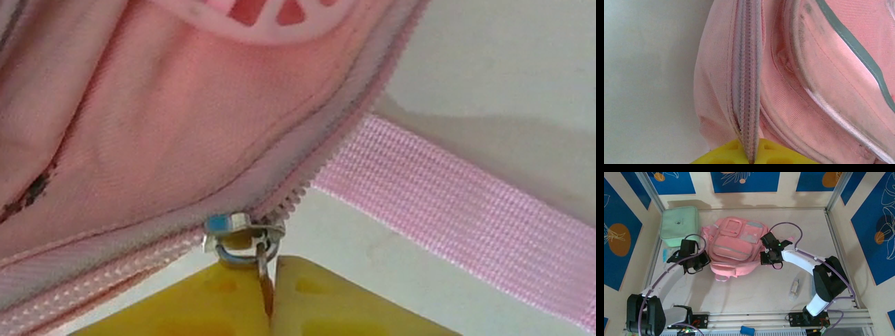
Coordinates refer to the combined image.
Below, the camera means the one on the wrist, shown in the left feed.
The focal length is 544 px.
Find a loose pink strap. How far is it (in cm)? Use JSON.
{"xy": [486, 231], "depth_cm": 14.4}
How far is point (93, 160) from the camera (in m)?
0.096
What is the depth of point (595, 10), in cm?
13.1
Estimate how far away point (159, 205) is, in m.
0.093
